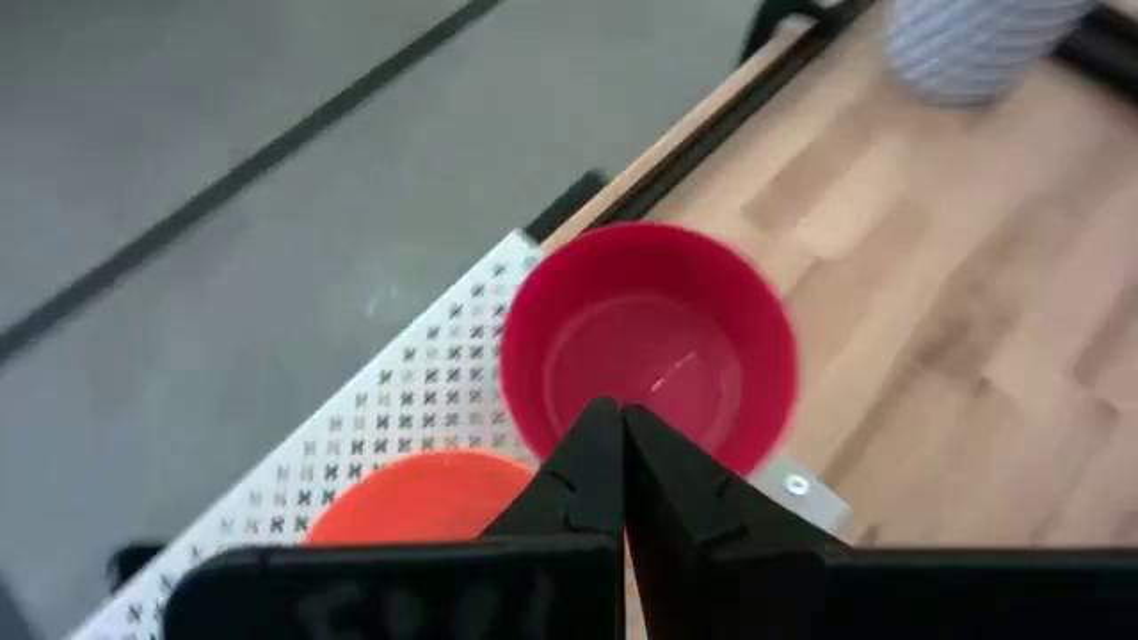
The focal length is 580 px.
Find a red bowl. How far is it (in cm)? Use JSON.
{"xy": [646, 320], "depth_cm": 28.4}
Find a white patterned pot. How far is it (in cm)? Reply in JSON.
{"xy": [966, 45], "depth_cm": 46.3}
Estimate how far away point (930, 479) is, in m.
0.398
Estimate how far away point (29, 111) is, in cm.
162.2
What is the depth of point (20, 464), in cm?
124.2
